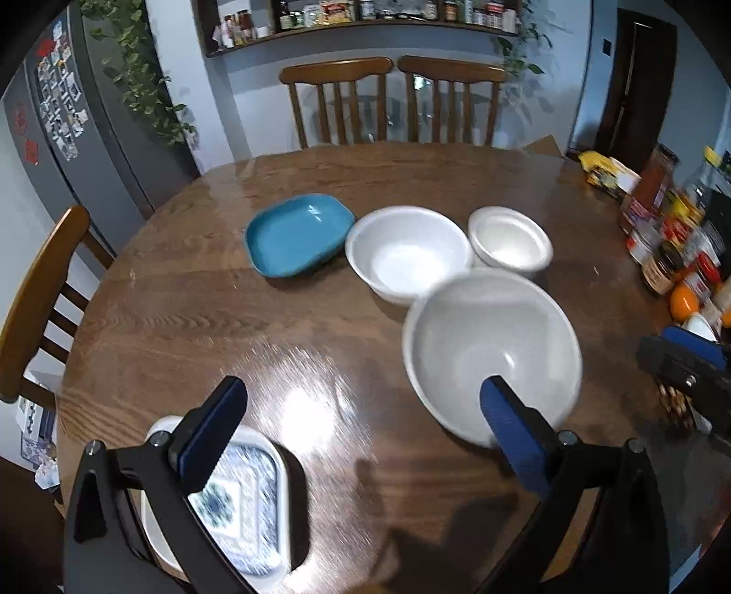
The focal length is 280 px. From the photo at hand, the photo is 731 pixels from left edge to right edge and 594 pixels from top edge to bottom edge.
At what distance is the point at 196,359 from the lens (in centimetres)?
25.5

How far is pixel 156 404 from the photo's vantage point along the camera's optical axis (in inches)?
8.79

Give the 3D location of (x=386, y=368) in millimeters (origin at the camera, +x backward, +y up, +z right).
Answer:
(-241, -61, 17)

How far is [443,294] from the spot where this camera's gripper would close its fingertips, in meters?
0.12

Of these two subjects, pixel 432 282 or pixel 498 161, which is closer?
pixel 432 282

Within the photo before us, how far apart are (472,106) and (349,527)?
1470 mm

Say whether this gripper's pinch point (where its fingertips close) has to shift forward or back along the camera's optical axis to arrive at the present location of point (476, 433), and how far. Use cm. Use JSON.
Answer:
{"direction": "forward", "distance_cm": 2.4}

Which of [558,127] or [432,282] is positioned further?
[558,127]

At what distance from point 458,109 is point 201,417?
1.29 meters

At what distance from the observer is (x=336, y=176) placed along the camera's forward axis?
1.422ft

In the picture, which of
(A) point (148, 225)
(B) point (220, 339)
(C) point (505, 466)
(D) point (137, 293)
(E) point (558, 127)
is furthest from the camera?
(E) point (558, 127)

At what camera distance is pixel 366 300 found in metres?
0.28

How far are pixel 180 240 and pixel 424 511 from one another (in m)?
0.48

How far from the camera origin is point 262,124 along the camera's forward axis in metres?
1.15

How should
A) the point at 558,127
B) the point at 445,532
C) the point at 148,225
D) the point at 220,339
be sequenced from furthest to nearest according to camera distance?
the point at 558,127
the point at 148,225
the point at 220,339
the point at 445,532

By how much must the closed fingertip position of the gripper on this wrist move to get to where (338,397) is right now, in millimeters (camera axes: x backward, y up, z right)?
(-97, -49, -24)

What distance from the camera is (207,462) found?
0.07 metres

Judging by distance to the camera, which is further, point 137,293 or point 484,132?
point 484,132

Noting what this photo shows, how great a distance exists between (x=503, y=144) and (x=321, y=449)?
1.54 m

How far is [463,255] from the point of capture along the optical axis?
0.25m

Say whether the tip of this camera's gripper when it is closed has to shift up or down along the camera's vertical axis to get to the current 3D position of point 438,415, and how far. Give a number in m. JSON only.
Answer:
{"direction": "down", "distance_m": 0.038}

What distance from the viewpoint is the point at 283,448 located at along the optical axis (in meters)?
0.20

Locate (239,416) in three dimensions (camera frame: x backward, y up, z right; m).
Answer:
(-0.097, -0.047, -0.051)

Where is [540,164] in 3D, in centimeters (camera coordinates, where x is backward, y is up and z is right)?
(-44.9, 27.6, 35.6)

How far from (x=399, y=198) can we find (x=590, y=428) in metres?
0.38

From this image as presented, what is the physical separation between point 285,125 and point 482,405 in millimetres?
1468

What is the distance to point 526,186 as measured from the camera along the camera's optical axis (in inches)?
15.73
